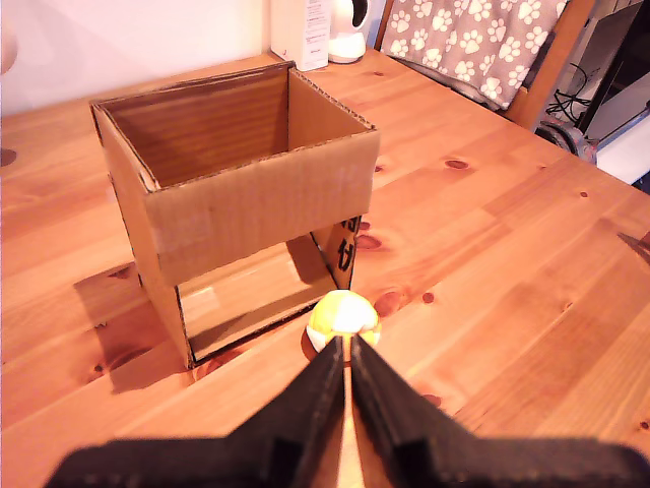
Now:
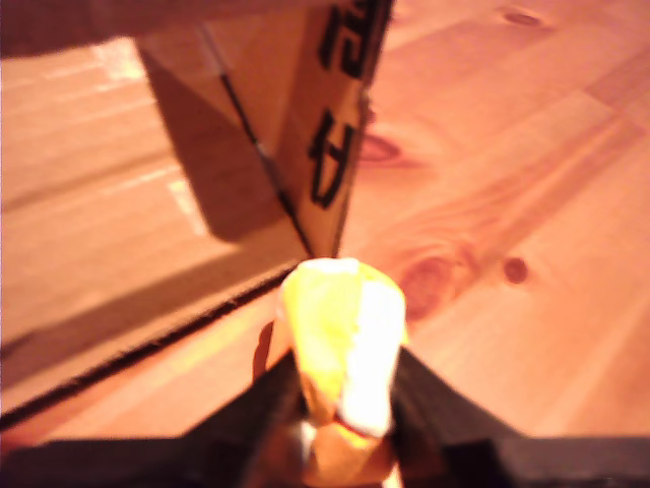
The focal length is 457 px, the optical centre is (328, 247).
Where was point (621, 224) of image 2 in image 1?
[483, 277]
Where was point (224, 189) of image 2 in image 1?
[305, 263]
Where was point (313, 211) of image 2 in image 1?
[339, 272]
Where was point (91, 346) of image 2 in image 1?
[263, 319]
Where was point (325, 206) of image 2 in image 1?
[344, 270]
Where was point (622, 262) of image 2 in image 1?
[479, 295]
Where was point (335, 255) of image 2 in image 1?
[349, 289]
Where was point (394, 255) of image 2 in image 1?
[375, 291]
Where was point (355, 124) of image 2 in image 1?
[354, 244]
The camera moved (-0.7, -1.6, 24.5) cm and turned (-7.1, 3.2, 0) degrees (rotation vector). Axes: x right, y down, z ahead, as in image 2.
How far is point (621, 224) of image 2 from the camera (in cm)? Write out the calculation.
Match in image 1: (483, 277)
Lens distortion: small
With the camera's turn undone = (483, 277) rotated by (7.1, -3.2, 0) degrees = (455, 220)
Shift in x = 455 - 621 = -166 px
Pixels from centre = 455 - 328 = 127 px
Depth = (focal length * move right - pixels from centre * move ahead) / shift = (457 * (-0.7) - 127 * 24.5) / (-166) = (-319.9 - 3111.5) / (-166) = -3431.4 / (-166) = 20.7 cm
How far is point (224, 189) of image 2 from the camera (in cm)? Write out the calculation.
Match in image 1: (305, 263)
Lens distortion: small
With the camera's turn undone = (305, 263) rotated by (7.1, -3.2, 0) degrees = (279, 206)
Shift in x = 279 - 224 = 55 px
Pixels from centre = 279 - 328 = -49 px
Depth = (focal length * move right - pixels from centre * move ahead) / shift = (457 * (-0.7) - (-49) * 24.5) / 55 = (-319.9 - (-1200.5)) / 55 = 880.6 / 55 = 16.0 cm
